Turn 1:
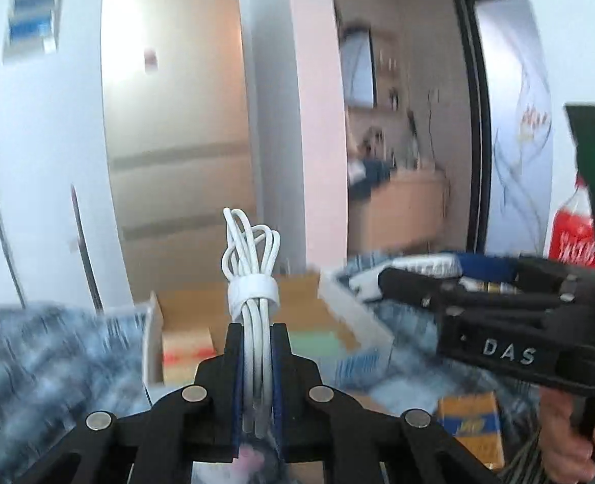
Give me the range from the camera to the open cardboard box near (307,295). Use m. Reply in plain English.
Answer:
It's roughly 0.456 m from the lens.
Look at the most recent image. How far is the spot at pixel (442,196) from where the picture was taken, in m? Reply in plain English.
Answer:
The spot at pixel (442,196) sits about 1.820 m away.
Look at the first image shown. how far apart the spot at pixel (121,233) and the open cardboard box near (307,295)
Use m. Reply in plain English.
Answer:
Roughly 0.804 m.
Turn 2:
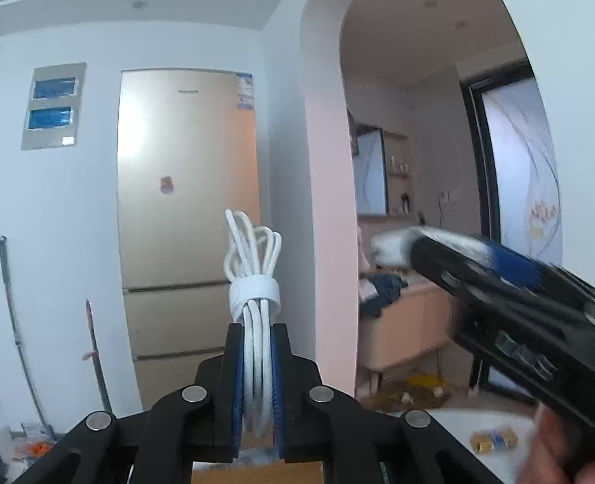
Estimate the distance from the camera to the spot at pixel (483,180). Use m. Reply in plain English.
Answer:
Around 1.807 m.
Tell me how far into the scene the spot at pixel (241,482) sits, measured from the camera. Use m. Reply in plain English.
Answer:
That's 0.374 m.
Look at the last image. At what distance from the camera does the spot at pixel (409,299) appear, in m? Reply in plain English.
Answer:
Roughly 1.581 m.
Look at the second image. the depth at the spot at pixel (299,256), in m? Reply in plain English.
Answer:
Around 1.483 m.
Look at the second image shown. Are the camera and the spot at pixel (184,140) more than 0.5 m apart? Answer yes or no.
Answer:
yes
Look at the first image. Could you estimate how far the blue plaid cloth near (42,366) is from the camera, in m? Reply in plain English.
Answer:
Its depth is about 0.241 m.
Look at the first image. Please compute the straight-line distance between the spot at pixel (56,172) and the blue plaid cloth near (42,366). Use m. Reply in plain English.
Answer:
Around 1.362 m.
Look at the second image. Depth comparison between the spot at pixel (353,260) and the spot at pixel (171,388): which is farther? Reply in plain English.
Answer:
The spot at pixel (353,260) is farther.
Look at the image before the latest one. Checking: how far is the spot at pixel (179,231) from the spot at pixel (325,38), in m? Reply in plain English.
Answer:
That's roughly 1.080 m.
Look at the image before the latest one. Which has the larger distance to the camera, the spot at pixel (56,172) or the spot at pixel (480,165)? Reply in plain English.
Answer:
The spot at pixel (480,165), it's more distant.
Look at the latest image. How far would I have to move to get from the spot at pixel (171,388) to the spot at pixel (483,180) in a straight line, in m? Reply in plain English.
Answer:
Roughly 2.113 m in a straight line.
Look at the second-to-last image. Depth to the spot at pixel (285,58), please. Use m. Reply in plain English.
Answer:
Looks like 1.265 m.
